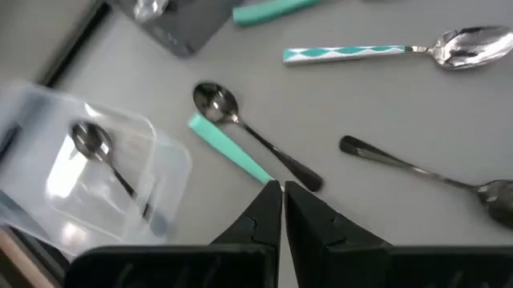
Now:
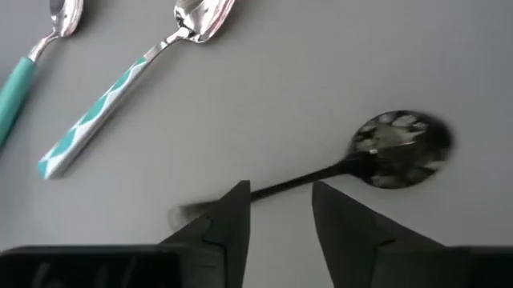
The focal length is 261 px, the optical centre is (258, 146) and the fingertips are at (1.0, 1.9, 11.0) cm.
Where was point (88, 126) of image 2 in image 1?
[340, 55]
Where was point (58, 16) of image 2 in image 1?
out of view
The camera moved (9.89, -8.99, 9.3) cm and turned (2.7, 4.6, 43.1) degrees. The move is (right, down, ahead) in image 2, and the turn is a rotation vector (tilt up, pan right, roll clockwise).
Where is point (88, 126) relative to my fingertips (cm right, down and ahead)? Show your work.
In image 1: (340, 55)
Lens distortion: small
With the camera's turn undone = (340, 55) rotated by (-2.7, -4.6, -43.1) degrees = (241, 45)
Shift in x = 241 - 88 = 153 px
Pixels from centre = 241 - 258 = -17 px
Depth = (focal length × move right - pixels from centre × move ahead) / shift = (261 × 9.89 - (-17) × 9.3) / 153 = (2581.29 - (-158.1)) / 153 = 2739.39 / 153 = 17.9 cm
Right of the camera = (x - centre x) × depth / focal length = (88 - 258) × 17.9 / 261 = -11.7 cm
Down from the camera = (y - centre y) × depth / focal length = (126 - 146) × 17.9 / 261 = -1.4 cm
From the fingertips = (right, down, depth) - fingertips = (-11.7, -1.4, 17.9) - (1.0, 1.9, 11.0) = (-12.7, -3.3, 6.9) cm
Would closing now pinch that exact spot? no
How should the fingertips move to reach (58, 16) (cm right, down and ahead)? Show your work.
In image 1: out of view, so can't triangulate
Depth by eye ≈ 18.8 cm
Right of the camera ≈ -14.6 cm
Down from the camera ≈ -9.5 cm
From the fingertips = (right, down, depth) - fingertips = (-14.6, -9.5, 18.8) - (1.0, 1.9, 11.0) = (-15.6, -11.4, 7.8) cm
Would closing now pinch that exact spot? no
